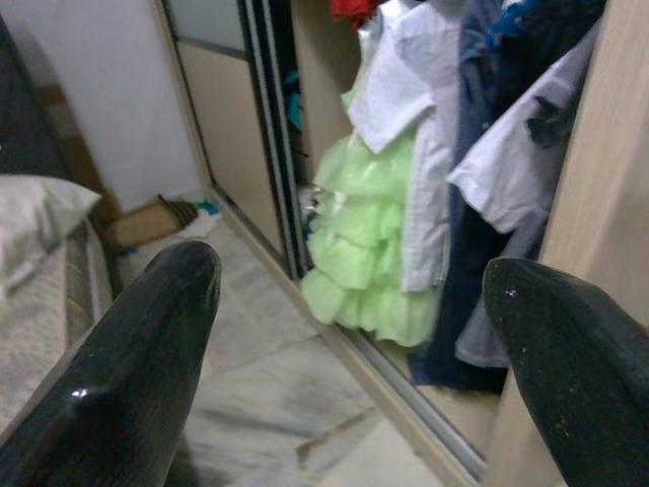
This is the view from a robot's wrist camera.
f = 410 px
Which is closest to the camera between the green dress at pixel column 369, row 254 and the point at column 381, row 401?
The green dress at pixel column 369, row 254.
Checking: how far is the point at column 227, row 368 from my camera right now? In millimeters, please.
1065 mm.
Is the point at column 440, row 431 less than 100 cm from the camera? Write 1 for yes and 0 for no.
1
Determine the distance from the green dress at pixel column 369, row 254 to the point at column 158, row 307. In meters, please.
0.70 m.
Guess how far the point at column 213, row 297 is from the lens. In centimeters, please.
9 cm.
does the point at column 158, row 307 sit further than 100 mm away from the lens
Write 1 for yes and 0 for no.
0
